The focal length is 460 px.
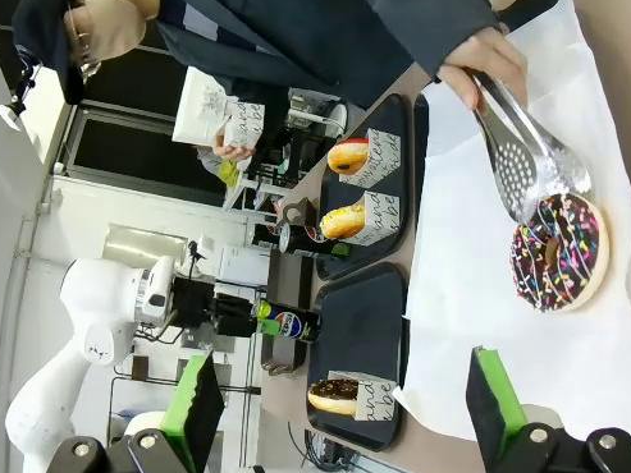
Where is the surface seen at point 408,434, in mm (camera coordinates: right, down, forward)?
(114, 245, 529)

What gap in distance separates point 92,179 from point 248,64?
3557 mm

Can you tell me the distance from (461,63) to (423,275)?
0.23 m

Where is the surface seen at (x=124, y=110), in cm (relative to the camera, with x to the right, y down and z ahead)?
(-173.9, -113.5, 386.7)

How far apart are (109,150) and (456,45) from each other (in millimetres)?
4022

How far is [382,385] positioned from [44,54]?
0.67 m

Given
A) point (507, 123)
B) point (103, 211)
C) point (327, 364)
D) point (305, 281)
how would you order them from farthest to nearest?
point (103, 211)
point (305, 281)
point (327, 364)
point (507, 123)

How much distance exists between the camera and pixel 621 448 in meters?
0.08

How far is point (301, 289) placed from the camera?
3.189 feet

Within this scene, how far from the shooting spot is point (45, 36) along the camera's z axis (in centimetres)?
55.5

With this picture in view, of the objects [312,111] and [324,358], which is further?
[312,111]

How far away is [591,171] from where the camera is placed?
0.32m

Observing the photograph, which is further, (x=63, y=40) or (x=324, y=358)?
(x=324, y=358)

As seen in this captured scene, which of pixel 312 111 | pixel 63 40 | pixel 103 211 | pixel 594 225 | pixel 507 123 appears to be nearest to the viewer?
pixel 594 225

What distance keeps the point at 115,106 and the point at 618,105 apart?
13.867 feet

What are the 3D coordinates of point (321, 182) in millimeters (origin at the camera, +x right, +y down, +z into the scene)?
(14, -119, 1007)

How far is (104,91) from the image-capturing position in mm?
3800

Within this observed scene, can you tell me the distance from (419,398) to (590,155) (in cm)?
29.9

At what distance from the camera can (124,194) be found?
3.82m

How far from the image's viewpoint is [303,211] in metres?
1.06

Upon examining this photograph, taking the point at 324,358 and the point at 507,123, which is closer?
the point at 507,123

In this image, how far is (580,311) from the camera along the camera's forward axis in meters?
0.32

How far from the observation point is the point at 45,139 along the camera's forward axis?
3253mm
